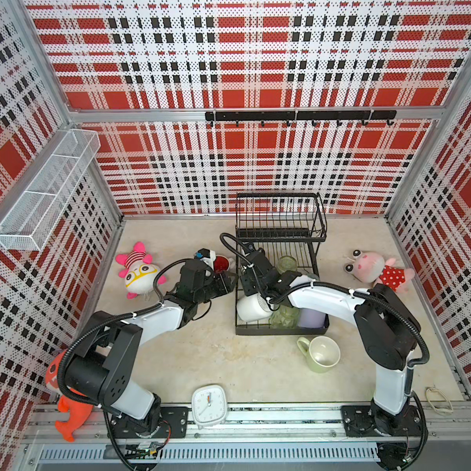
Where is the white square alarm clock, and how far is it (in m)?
(209, 403), 0.754 m
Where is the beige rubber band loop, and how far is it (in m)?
(448, 411), 0.739 m
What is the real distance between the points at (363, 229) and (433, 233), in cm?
25.6
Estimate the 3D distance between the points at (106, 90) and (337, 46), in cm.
68.2
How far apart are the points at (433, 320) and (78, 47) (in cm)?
137.1
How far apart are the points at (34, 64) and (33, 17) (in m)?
0.107
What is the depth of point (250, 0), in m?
0.711
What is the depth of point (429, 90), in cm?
87.3
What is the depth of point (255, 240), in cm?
82.4
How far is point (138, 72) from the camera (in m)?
0.833
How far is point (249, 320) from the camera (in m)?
0.901
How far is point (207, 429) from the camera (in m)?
0.740
